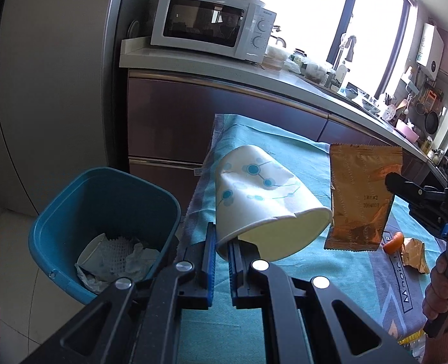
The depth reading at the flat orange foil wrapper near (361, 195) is 16 cm.
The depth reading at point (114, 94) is 49 cm.
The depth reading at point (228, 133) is 36 cm.
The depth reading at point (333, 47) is 100 cm.
